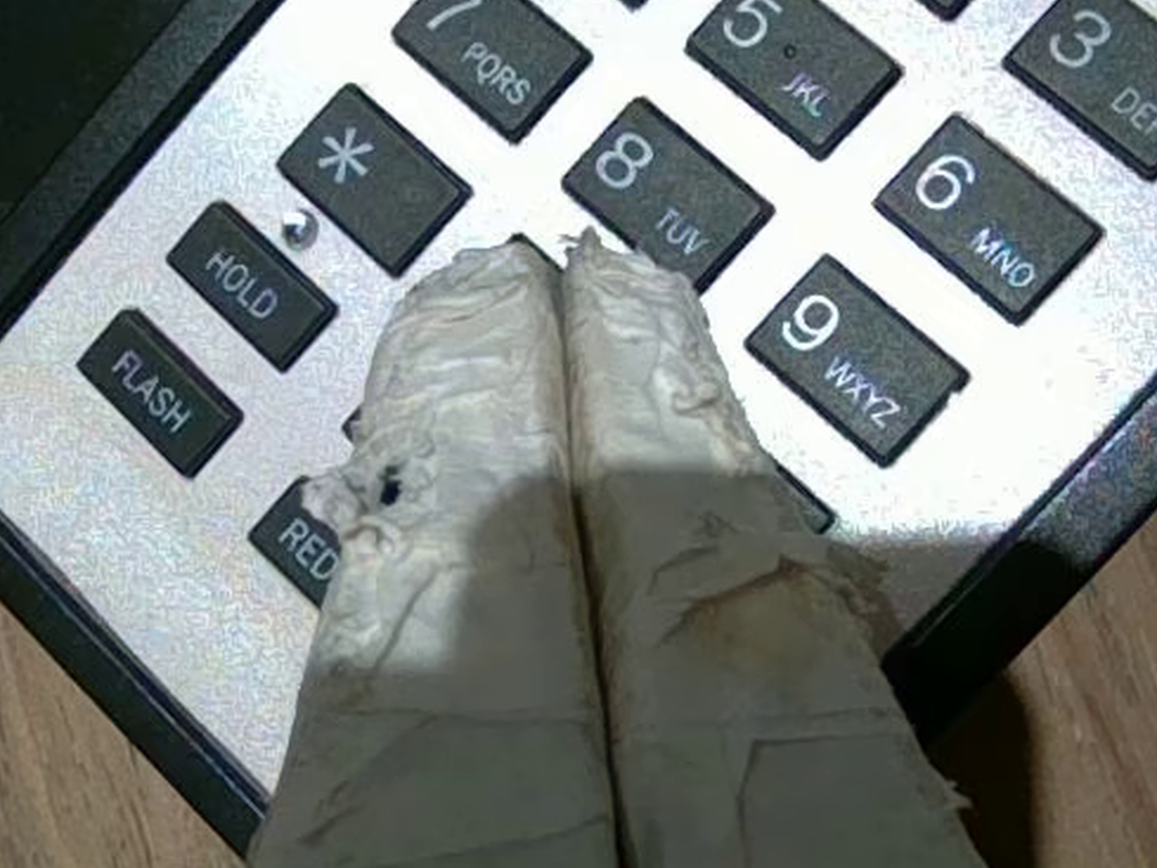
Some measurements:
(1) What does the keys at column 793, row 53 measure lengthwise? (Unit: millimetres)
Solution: 15 millimetres or so.
